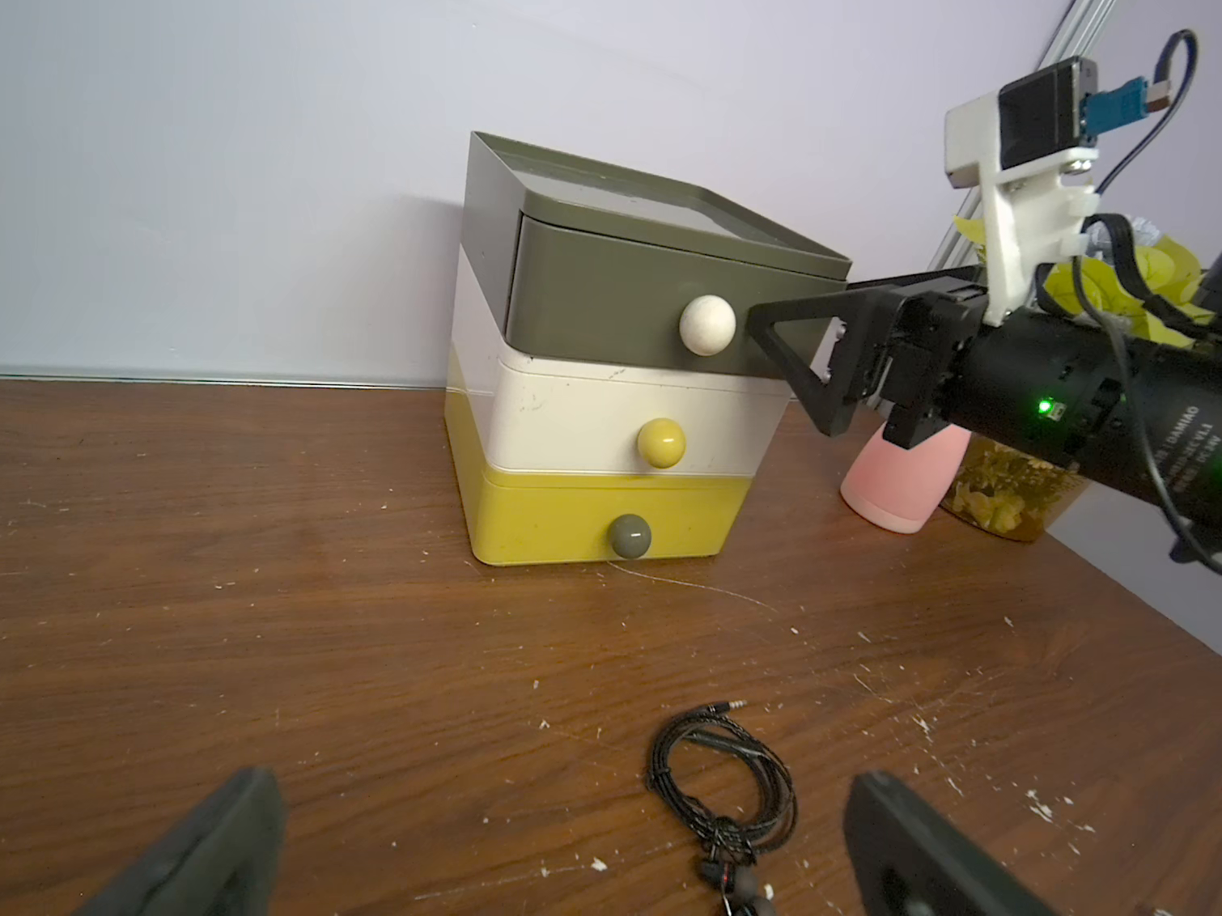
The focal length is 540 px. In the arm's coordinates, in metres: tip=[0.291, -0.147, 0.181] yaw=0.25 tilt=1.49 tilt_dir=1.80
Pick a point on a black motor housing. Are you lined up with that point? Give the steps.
Black motor housing: at (1177, 435)
Spot straight below the gripper: below the image
Gap right in the image ≈ 0.216 m
Gap up in the image ≈ 0.121 m
Image right, in the arm's axes = (cos(yaw), sin(yaw)) = (cos(0.25), sin(0.25)) = (0.969, 0.247)
Image up, in the arm's axes = (-sin(yaw), cos(yaw)) = (-0.247, 0.969)
Move = gap right × image right + gap up × image up = 0.216 × (0.969, 0.247) + 0.121 × (-0.247, 0.969) = (0.179, 0.171) m
Goal = tip + move = (0.291, -0.147) + (0.179, 0.171) = (0.470, 0.024) m
Distance to move = √(0.179² + 0.171²) = 0.248 m
Lined up (within 0.02 m)? 0.248 ≥ 0.02, so no
